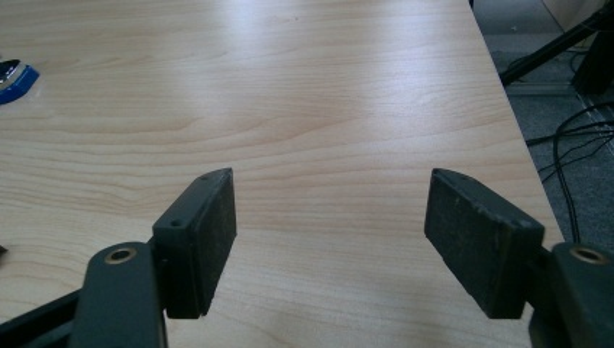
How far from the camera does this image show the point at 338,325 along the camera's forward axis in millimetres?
117

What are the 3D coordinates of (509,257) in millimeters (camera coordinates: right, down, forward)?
(44, 18, 67)

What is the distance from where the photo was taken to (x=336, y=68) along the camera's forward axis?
241 mm

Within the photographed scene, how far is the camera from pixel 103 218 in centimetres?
17.0

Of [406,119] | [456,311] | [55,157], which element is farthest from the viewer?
[55,157]

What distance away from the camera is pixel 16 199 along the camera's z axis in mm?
191

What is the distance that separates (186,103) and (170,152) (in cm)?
5.5

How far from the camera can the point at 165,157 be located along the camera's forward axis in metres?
0.20

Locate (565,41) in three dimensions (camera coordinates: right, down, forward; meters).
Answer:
(0.892, -0.455, 1.076)

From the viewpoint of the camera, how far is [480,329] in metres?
0.11

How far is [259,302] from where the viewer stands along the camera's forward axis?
12.7 cm

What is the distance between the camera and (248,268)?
0.453 feet

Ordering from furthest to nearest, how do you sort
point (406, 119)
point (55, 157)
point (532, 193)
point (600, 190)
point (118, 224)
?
point (600, 190) → point (55, 157) → point (406, 119) → point (118, 224) → point (532, 193)

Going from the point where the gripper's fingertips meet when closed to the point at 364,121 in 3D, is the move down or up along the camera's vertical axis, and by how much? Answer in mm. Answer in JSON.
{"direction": "up", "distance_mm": 39}

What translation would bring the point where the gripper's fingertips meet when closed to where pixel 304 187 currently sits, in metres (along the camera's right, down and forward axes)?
(-0.010, 0.001, 0.053)

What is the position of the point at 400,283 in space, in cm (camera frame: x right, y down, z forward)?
(3.7, 4.3, 12.4)

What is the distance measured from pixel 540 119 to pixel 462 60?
45.72 inches

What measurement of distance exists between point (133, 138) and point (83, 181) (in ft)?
0.14

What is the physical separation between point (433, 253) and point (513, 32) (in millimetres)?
1844

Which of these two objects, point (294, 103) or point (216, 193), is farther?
point (294, 103)

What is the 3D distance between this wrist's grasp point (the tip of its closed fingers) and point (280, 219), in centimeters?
4.9

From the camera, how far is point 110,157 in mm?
206

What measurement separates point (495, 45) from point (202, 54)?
1.62 metres

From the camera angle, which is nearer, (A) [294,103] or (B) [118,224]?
(B) [118,224]

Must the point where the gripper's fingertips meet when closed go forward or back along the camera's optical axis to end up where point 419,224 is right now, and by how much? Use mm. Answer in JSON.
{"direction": "forward", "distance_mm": 28}

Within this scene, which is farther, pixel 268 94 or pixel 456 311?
pixel 268 94

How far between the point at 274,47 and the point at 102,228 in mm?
199
